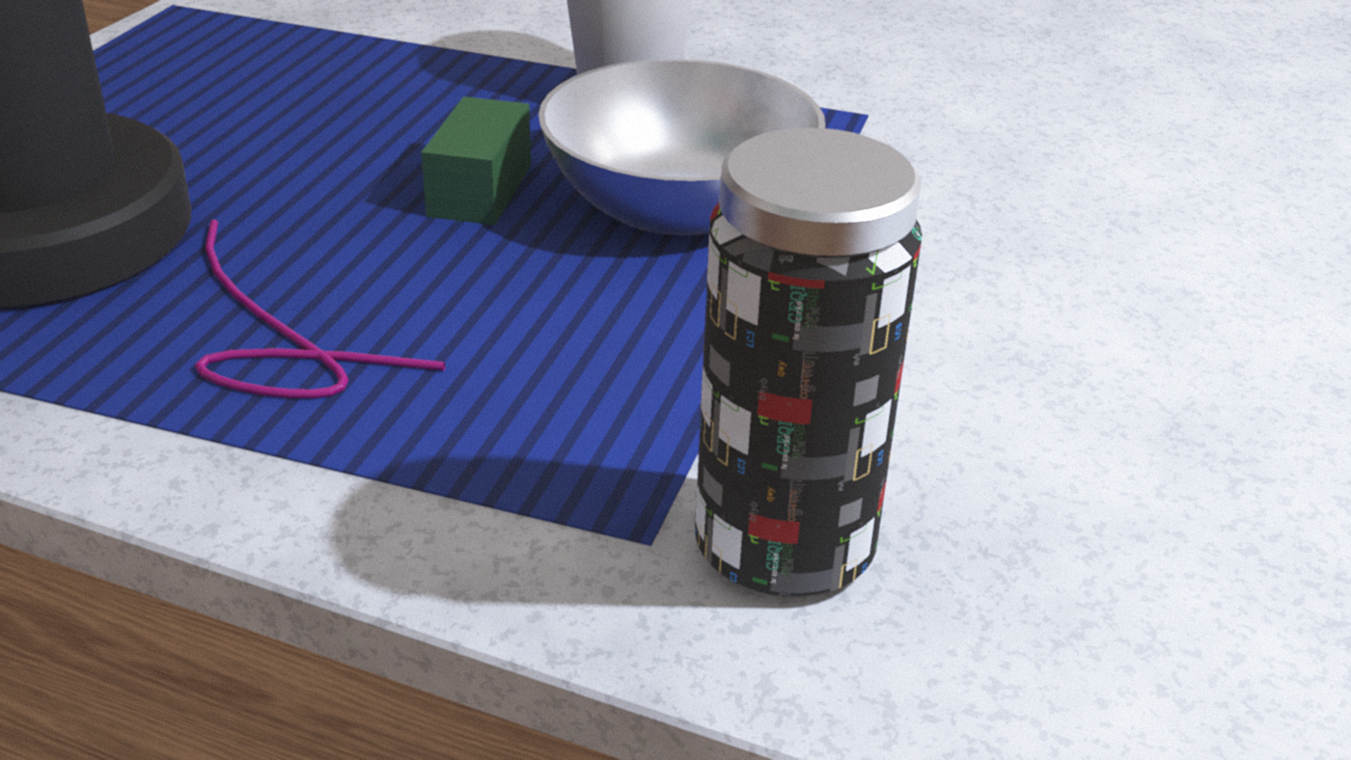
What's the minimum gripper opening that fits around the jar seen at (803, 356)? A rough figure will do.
6 cm
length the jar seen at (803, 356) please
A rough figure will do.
16 cm
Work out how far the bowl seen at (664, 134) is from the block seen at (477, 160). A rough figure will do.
12 cm
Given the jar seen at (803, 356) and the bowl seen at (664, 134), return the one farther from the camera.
the bowl
